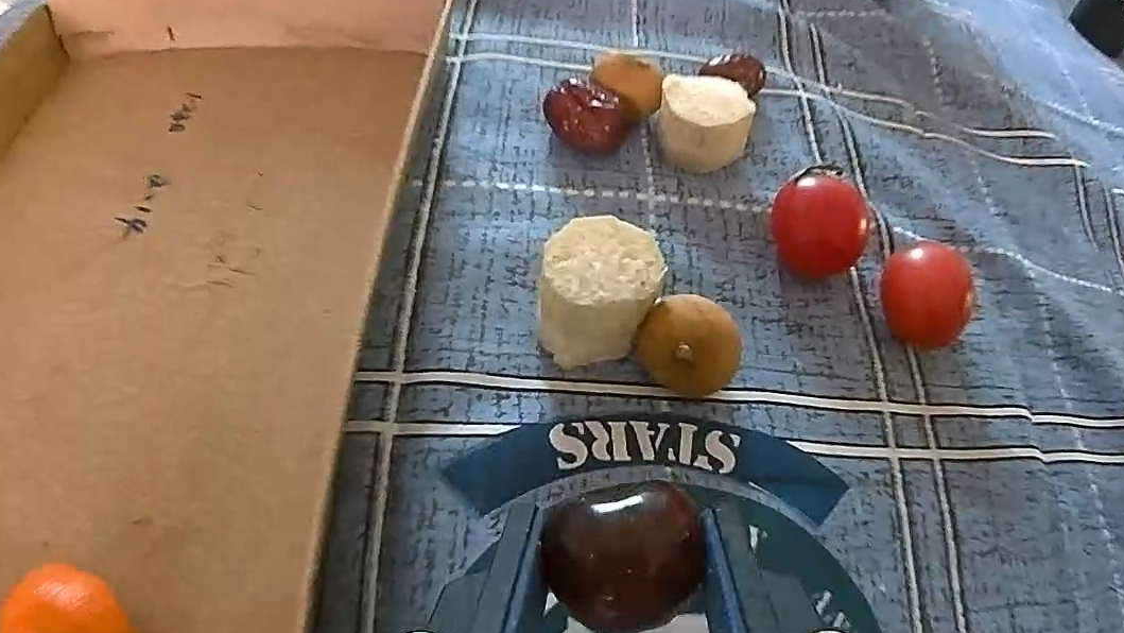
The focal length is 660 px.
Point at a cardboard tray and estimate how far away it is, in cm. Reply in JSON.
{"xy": [71, 296], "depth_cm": 15.2}
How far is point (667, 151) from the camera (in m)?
0.22
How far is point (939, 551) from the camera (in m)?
0.17
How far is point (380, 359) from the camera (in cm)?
16.8
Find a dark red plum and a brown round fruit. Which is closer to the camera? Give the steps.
Dark red plum: pixel (625, 553), depth ≈ 10.7 cm
Brown round fruit: pixel (689, 344), depth ≈ 16.2 cm
Compare the depths: 10.7 < 16.2
Answer: dark red plum
